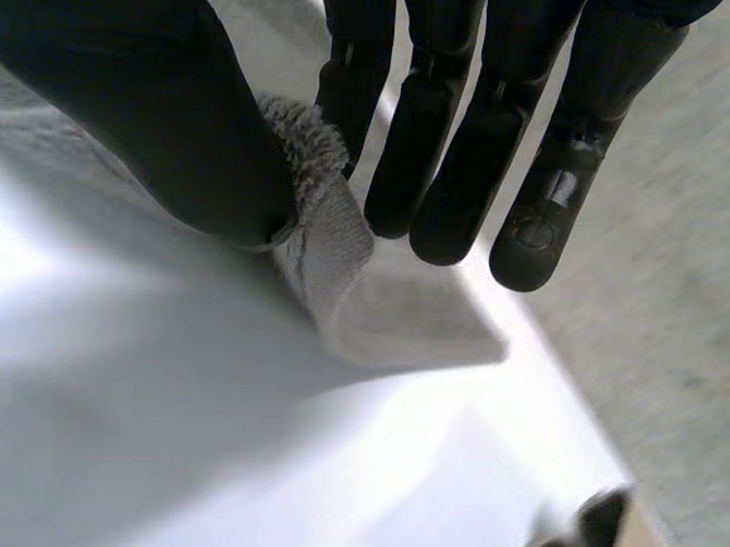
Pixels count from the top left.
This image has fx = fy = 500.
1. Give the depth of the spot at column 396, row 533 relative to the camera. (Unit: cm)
22.0 centimetres.
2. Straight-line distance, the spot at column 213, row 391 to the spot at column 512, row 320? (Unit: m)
Roughly 0.388 metres.
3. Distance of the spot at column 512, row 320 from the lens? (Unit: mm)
I'd estimate 516 millimetres.
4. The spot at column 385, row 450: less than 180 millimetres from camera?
No
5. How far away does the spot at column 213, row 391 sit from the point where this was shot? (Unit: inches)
I'd estimate 7.5 inches.
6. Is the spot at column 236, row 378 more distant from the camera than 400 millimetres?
No
